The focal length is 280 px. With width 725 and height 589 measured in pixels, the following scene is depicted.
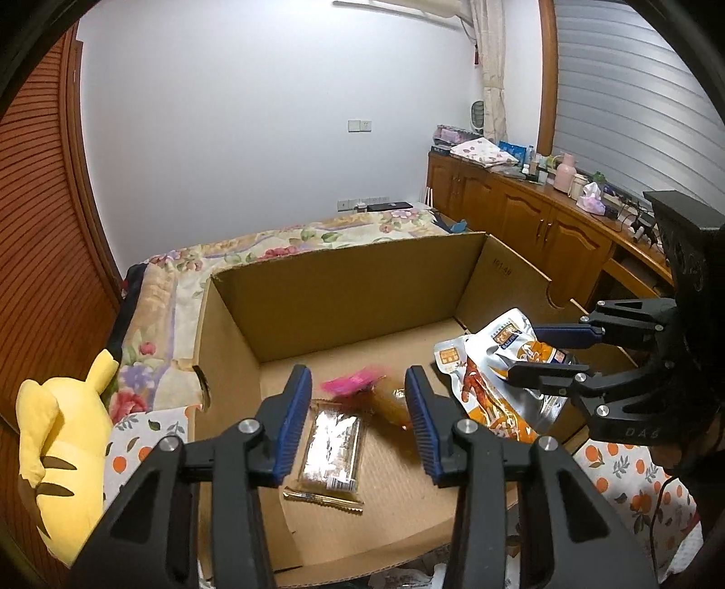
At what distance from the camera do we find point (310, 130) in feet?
5.16

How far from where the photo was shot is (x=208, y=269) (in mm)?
952

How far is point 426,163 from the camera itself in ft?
6.61

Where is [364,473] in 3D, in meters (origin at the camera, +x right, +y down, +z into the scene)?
(0.003, 0.148, 0.206)

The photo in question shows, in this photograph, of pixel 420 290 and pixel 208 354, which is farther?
pixel 420 290

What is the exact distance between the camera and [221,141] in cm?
138.8

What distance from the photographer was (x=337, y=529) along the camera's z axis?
0.539ft

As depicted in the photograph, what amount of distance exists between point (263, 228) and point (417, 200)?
1262mm

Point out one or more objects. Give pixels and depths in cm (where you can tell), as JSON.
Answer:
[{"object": "blurred pink-topped snack", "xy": [362, 389]}, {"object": "yellow plush toy", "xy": [64, 444]}, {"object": "clear-wrapped brown bar", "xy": [333, 448]}, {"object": "open cardboard box", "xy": [344, 289], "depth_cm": 28.0}, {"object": "floral bedspread", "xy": [280, 239], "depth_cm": 113.2}, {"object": "orange-print cloth", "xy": [140, 439], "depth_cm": 20.0}]

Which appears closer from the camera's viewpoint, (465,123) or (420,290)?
(420,290)

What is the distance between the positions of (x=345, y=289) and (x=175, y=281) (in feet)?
2.80

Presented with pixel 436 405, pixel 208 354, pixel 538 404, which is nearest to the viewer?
pixel 436 405

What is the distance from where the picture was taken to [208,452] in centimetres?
6.7

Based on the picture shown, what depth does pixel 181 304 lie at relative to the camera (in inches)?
30.28

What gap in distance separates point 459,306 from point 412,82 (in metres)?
2.02

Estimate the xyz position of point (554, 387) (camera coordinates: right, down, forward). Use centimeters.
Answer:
(10.8, 4.8, 12.2)

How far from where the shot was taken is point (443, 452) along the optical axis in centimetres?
7.3

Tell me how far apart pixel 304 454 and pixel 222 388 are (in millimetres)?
90
